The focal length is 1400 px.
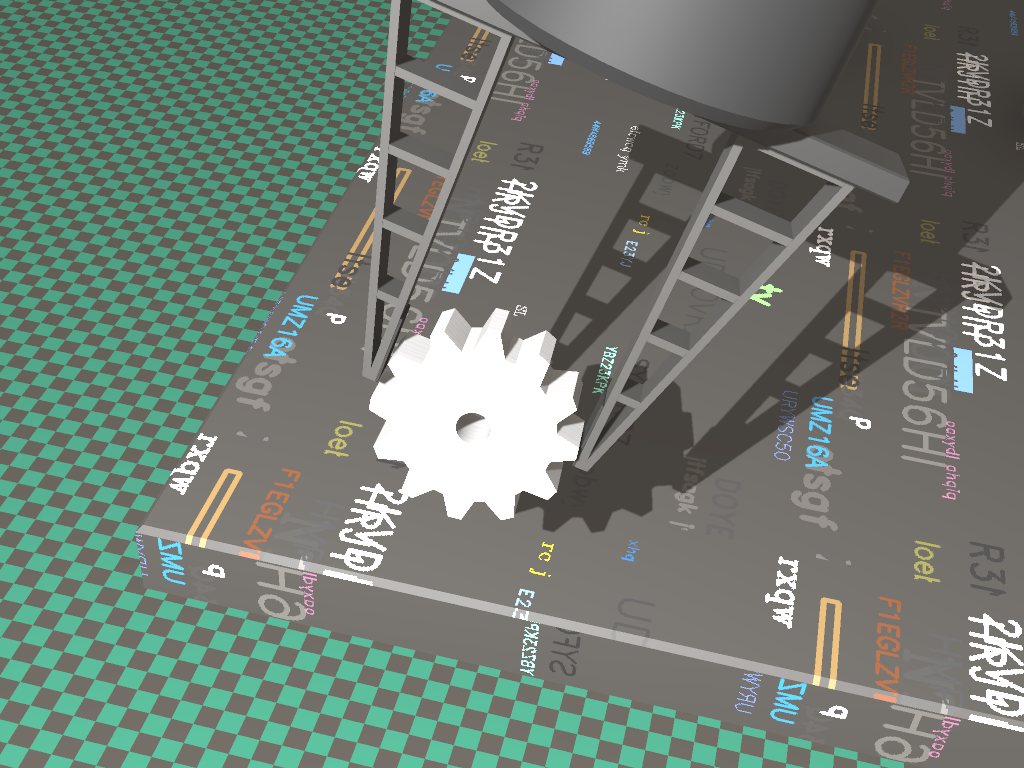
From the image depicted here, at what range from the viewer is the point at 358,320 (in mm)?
519

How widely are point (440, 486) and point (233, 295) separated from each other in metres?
1.78

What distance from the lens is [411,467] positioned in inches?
13.47

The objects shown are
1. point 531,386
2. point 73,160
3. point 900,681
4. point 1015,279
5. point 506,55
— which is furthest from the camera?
point 73,160

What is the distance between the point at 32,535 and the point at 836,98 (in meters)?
1.30

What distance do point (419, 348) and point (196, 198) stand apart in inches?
79.04

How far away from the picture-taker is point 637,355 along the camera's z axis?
32.3 centimetres

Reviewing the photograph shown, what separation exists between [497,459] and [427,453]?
0.057 ft

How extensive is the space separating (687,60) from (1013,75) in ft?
1.65

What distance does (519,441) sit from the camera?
0.34m

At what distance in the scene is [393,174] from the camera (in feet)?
1.05

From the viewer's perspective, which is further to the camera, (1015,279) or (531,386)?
(1015,279)

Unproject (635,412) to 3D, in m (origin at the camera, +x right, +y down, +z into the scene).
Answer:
(0.029, 0.007, 0.330)

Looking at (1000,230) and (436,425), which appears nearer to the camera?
(436,425)

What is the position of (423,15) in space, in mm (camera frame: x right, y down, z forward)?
(-178, -741, 2810)

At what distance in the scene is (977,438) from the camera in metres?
0.49

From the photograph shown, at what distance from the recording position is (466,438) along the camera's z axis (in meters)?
0.34

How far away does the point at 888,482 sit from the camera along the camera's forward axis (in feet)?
1.54

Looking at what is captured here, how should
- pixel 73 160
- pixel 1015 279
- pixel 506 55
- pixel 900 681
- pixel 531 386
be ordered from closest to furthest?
pixel 506 55, pixel 531 386, pixel 900 681, pixel 1015 279, pixel 73 160

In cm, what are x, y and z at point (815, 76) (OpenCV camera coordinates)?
(5.9, -6.0, 27.3)

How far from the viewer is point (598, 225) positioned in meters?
0.58

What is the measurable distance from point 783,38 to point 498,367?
105mm

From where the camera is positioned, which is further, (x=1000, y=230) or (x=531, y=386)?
(x=1000, y=230)
